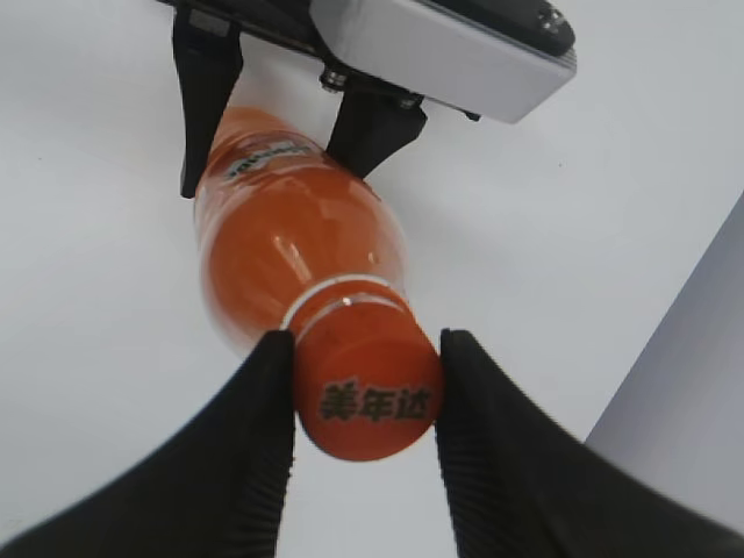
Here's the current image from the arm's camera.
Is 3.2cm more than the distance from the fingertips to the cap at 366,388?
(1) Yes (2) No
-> 1
